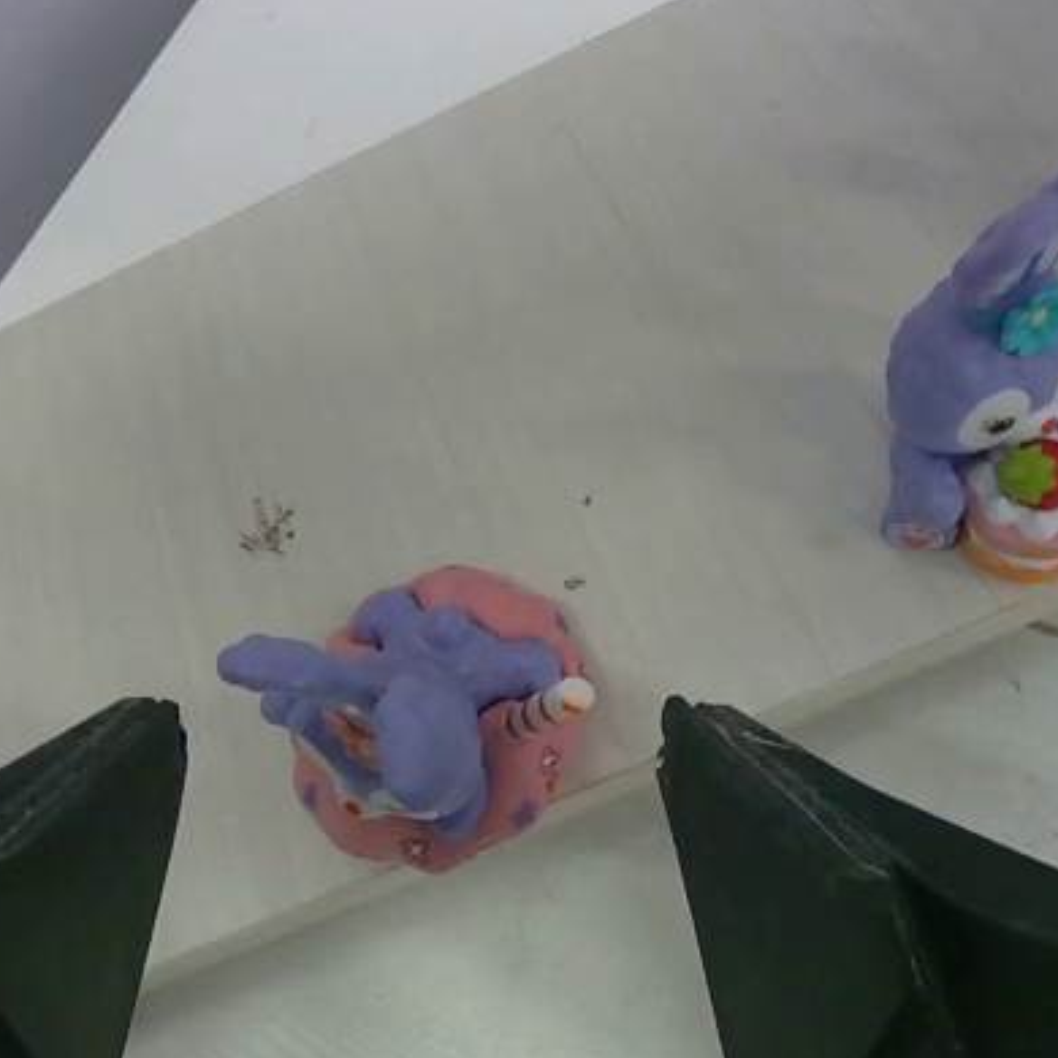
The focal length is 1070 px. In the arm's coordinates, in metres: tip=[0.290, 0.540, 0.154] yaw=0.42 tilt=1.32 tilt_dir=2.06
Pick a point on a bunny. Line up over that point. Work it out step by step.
Bunny: at (419, 717)
Where the gripper would land: (428, 702)
Error right in the picture ≈ -0.001 m
Error up in the picture ≈ -0.004 m
Picture right, in the arm's axes = (cos(yaw), sin(yaw)) = (cos(0.42), sin(0.42)) = (0.913, 0.408)
Picture up, in the arm's axes = (-sin(yaw), cos(yaw)) = (-0.408, 0.913)
Move = error right × picture right + error up × picture up = -0.001 × (0.913, 0.408) + (-0.004) × (-0.408, 0.913) = (0.001, -0.004) m
Target = tip + move = (0.290, 0.540) + (0.001, -0.004) = (0.291, 0.536) m
Length of the move = √(0.001² + (-0.004)²) = 0.004 m
Already lined up (within 0.02 m)? 0.004 < 0.02, so yes
